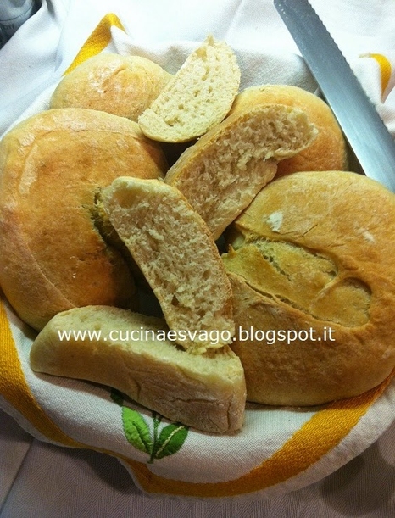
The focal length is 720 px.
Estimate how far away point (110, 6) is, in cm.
67.0
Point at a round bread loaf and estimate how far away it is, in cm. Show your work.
Position in the image: (112, 85)
Opposite edges: (53, 91), (171, 76)
Size in the image = √((171 − 53)² + (91 − 76)²) = 119 px
Physical size ≈ 8.5 cm
Depth = focal length × physical size / size in the image = 720 × 8.5 / 119 = 51.4 cm
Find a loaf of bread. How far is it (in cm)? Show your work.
Position in the image: (145, 365)
Opposite edges: (45, 328), (243, 403)
Size in the image = √((243 − 45)² + (403 − 328)²) = 212 px
Physical size ≈ 12.7 cm
Depth = focal length × physical size / size in the image = 720 × 12.7 / 212 = 43.1 cm
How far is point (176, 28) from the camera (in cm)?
65.6
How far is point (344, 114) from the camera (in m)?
0.514
